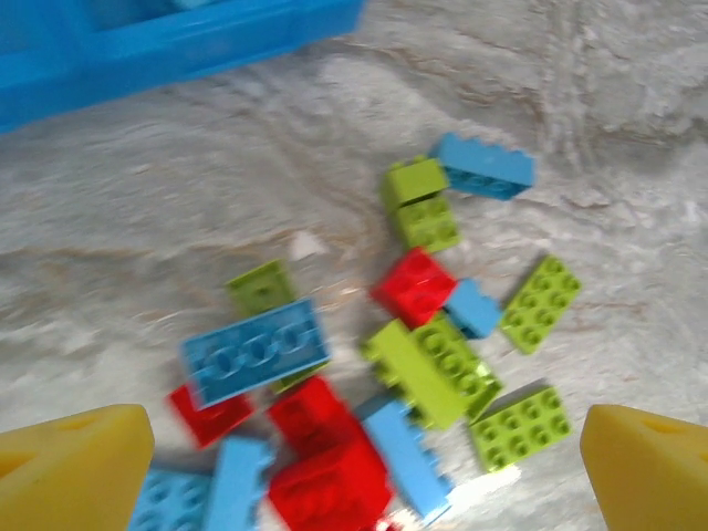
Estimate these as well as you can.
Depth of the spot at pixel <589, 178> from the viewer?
Approximately 31.9 centimeters
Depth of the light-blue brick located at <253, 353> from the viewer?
Approximately 20.4 centimeters
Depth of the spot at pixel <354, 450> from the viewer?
Approximately 19.7 centimeters
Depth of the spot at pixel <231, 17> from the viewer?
Approximately 21.7 centimeters
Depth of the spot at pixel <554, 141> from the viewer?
Approximately 31.8 centimeters
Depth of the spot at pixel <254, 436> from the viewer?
Approximately 23.5 centimeters
